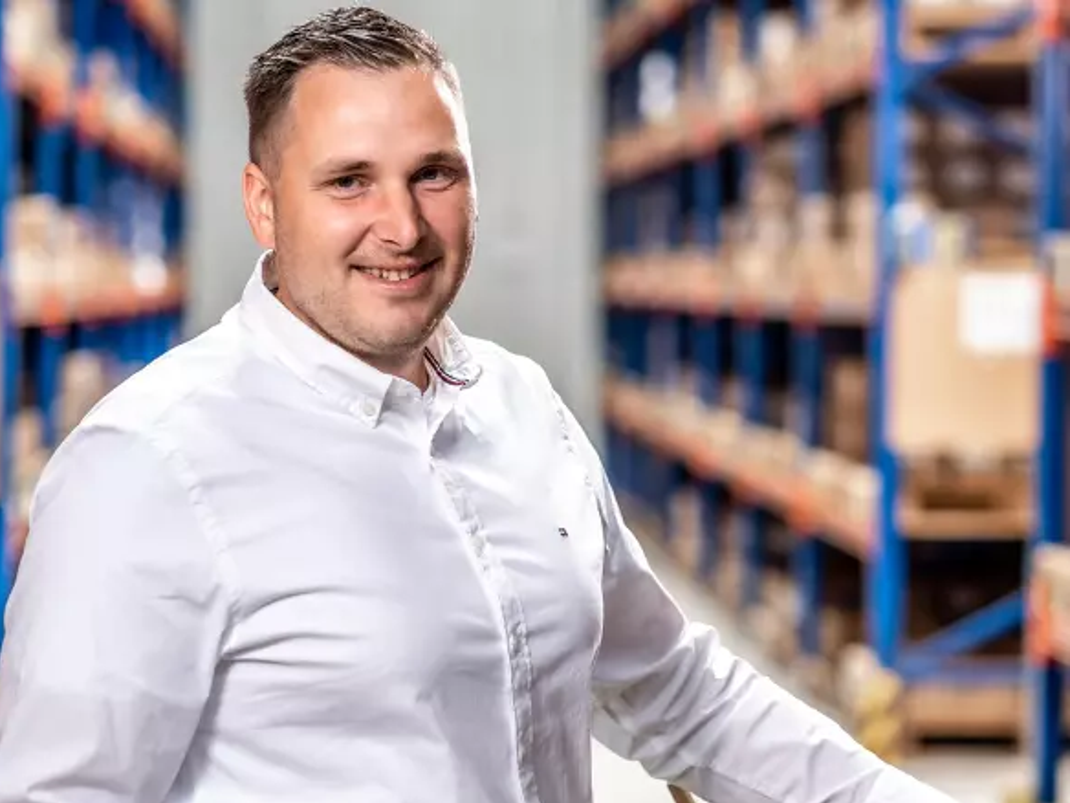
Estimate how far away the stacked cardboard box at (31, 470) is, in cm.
651.4
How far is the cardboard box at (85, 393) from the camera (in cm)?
803.1
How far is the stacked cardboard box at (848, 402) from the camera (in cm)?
682.4
